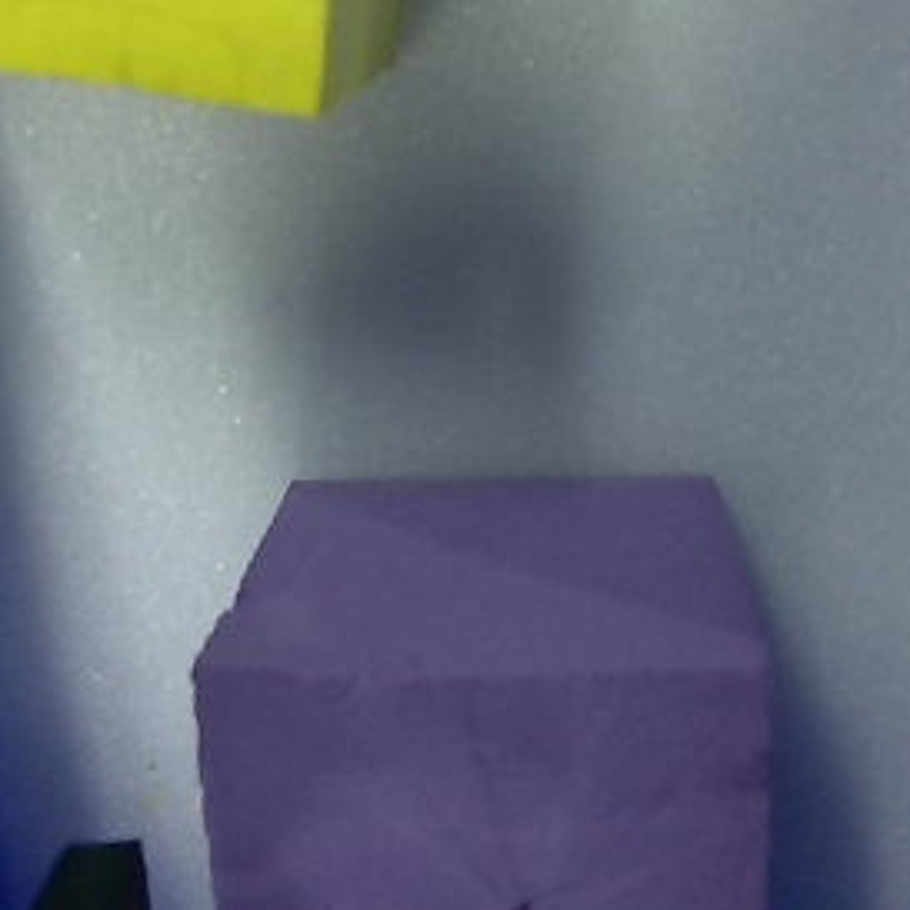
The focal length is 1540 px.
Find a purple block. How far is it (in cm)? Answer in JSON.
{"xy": [485, 698], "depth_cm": 15.9}
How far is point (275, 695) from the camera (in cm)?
16.1
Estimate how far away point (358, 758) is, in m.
0.16
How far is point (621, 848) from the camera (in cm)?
16.2
